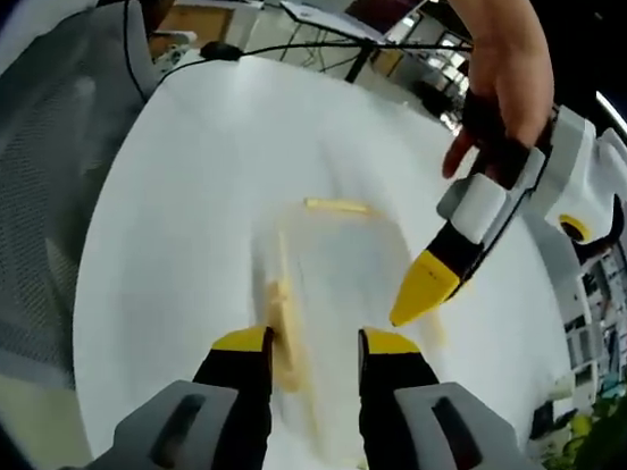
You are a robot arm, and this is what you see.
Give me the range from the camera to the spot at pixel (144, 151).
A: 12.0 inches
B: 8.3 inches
B
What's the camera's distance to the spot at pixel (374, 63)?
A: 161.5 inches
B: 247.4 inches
A
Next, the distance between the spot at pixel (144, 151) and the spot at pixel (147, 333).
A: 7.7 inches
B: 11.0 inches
A
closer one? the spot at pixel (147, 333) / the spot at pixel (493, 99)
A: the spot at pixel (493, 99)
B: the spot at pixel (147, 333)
A
